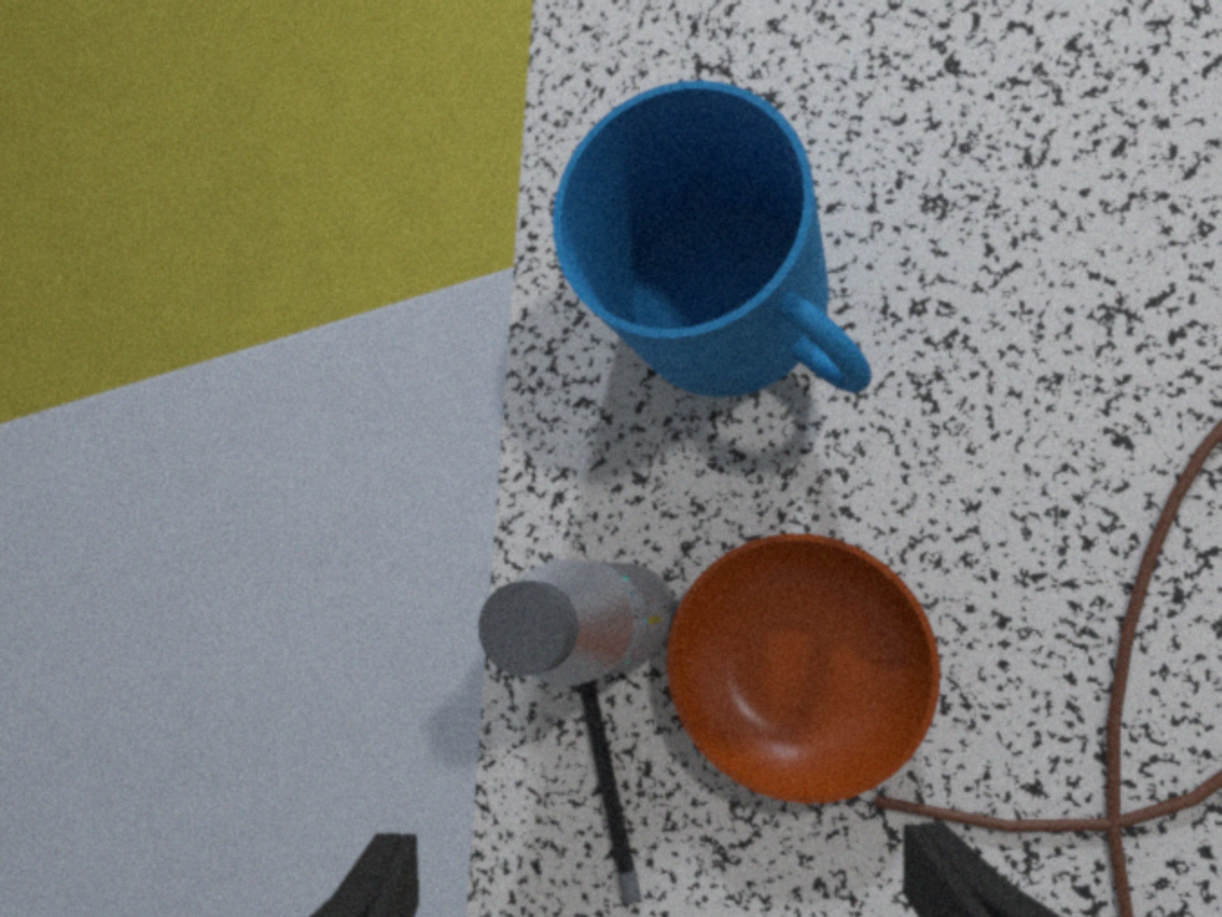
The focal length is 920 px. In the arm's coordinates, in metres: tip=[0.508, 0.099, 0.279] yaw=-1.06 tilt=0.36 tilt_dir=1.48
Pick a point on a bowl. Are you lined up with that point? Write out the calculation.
Bowl: pixel (803, 668)
Where the gripper would land: (799, 677)
Offset right in the image ~ 0.002 m
Offset up in the image ~ 0.003 m
Image right, in the arm's axes = (cos(yaw), sin(yaw)) = (cos(-1.06), sin(-1.06)) = (0.489, -0.872)
Image up, in the arm's axes = (-sin(yaw), cos(yaw)) = (0.872, 0.489)
Move = offset right * image right + offset up * image up = 0.002 * (0.489, -0.872) + 0.003 * (0.872, 0.489) = (0.004, 0.000) m
Goal = tip + move = (0.508, 0.099) + (0.004, 0.000) = (0.512, 0.099) m
Length of the move = sqrt(0.004**2 + 0.000**2) = 0.004 m
Lined up (within 0.02 m)? 0.004 < 0.02, so yes
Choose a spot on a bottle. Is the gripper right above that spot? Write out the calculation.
Bottle: pixel (577, 621)
Where the gripper would land: (799, 677)
Offset right in the image ~ -0.060 m
Offset up in the image ~ 0.029 m
Image right, in the arm's axes = (cos(yaw), sin(yaw)) = (cos(-1.06), sin(-1.06)) = (0.489, -0.872)
Image up, in the arm's axes = (-sin(yaw), cos(yaw)) = (0.872, 0.489)
Move = offset right * image right + offset up * image up = -0.060 * (0.489, -0.872) + 0.029 * (0.872, 0.489) = (-0.004, 0.067) m
Goal = tip + move = (0.508, 0.099) + (-0.004, 0.067) = (0.504, 0.166) m
Length of the move = sqrt((-0.004)**2 + 0.067**2) = 0.067 m
Lined up (within 0.02 m)? 0.067 >= 0.02, so no
